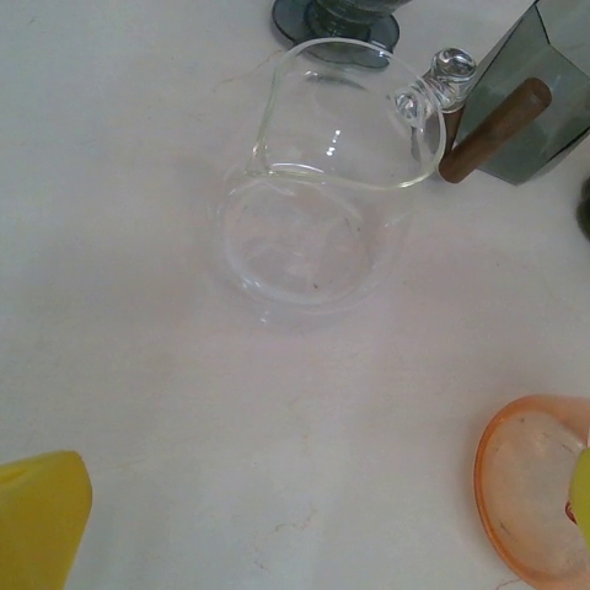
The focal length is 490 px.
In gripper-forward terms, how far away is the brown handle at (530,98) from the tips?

Looks like 206 millimetres.

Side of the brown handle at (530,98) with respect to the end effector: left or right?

For the brown handle at (530,98), it's right.

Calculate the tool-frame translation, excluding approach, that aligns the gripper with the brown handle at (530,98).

Go 108 millimetres right and 55 millimetres up.

